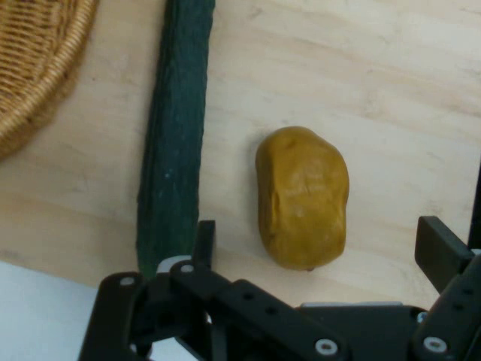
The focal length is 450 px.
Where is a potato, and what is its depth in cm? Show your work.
Location: (302, 197)
Edge pixels: (300, 127), (307, 270)
Size in the image = sqrt((307 - 300)^2 + (270 - 127)^2) = 143 px
Actual size: about 9.3 cm
Depth = focal length * actual size / size in the image = 450 * 9.3 / 143 = 29.3 cm
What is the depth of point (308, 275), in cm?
31.4
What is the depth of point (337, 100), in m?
0.34
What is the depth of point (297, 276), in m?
0.31
